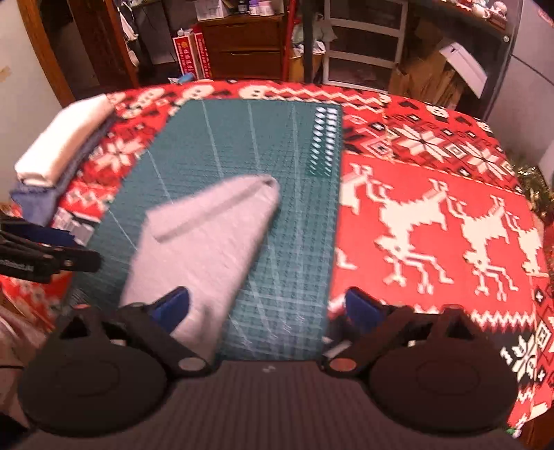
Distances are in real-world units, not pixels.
Q1. Quick check: how far is the spot at pixel x=248, y=189 from the spot at pixel x=362, y=26? A rough figure will do. Use a full sentence.
A1. The distance from the spot at pixel x=248, y=189 to the spot at pixel x=362, y=26 is 142 centimeters.

Q2. I wonder if the spot at pixel x=101, y=390 is further away from the camera than the red patterned tablecloth at pixel x=433, y=221.
A2. no

Q3. Say the depth of the spot at pixel x=248, y=189. A rough figure will do. Use a full sentence.
A3. Relative to the camera, the spot at pixel x=248, y=189 sits at a depth of 25 centimeters.

Q4. How far into the scene is the spot at pixel x=439, y=172, counting from the camera? A rough figure will do. Use a full sentence.
A4. The spot at pixel x=439, y=172 has a depth from the camera of 30 centimeters.

Q5. Would the spot at pixel x=308, y=270 be more than 30 centimeters from the camera in this shot?
A5. no

Q6. If you measured straight from the spot at pixel x=308, y=270 to the red patterned tablecloth at pixel x=433, y=221 with a ruler, what would you get? A rough figure will do. Use a full sentence.
A6. Going straight from the spot at pixel x=308, y=270 to the red patterned tablecloth at pixel x=433, y=221 covers 17 centimeters.

Q7. Estimate how far from the lens the spot at pixel x=362, y=26 is. A rough figure will do. Use a full sentence.
A7. Looking through the camera, the spot at pixel x=362, y=26 is about 102 centimeters away.

Q8. What is the distance between the camera and the spot at pixel x=215, y=16? A rough figure will do. Use a full sentence.
A8. From where the picture was taken, the spot at pixel x=215, y=16 is about 107 centimeters away.

